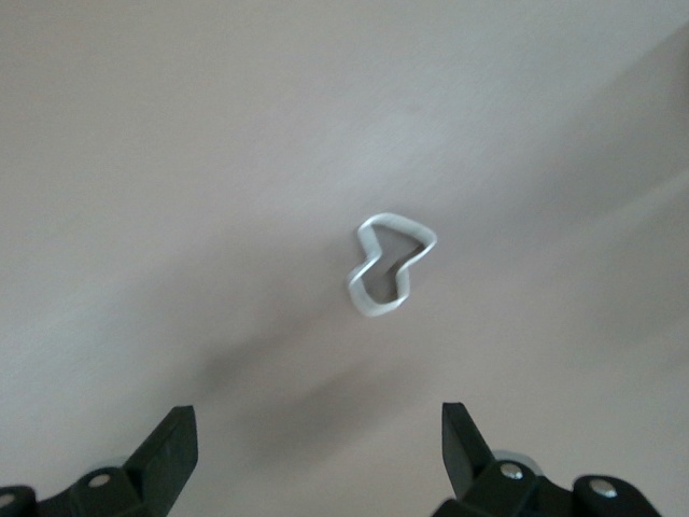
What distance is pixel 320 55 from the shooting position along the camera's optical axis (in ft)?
0.803

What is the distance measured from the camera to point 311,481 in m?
0.271

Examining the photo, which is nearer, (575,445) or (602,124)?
(602,124)

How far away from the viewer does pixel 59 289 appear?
0.825 ft

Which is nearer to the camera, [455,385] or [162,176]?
[162,176]

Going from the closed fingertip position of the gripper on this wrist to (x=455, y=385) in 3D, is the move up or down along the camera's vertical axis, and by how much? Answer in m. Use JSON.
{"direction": "down", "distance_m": 0.021}

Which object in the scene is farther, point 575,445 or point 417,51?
point 575,445

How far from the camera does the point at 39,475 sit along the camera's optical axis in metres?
0.262

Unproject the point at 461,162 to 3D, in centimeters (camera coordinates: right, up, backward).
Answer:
(7.0, 6.0, -25.5)

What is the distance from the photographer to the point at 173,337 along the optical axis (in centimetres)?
25.8

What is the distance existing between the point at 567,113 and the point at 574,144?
20 mm

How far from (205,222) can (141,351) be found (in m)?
0.090

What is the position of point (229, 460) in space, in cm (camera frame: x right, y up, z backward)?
(-7.6, -12.9, -26.7)

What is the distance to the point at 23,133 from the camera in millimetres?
242

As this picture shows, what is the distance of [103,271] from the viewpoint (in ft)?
0.826

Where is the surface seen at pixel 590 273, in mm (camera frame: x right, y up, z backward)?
(157, -8, -266)

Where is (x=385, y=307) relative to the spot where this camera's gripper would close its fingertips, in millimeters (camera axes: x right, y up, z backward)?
(35, 30, -98)

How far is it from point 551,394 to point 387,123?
0.205 meters

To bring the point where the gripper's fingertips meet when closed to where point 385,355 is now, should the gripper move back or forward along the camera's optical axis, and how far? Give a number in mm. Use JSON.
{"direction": "forward", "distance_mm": 101}

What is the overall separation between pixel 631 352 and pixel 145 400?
316 millimetres

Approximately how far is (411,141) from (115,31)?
18.4 cm

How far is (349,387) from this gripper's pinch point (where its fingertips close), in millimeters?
105

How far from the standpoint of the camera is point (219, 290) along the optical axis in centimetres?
25.6

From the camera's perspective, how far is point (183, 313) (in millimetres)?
256

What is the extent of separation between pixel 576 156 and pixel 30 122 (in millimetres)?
329
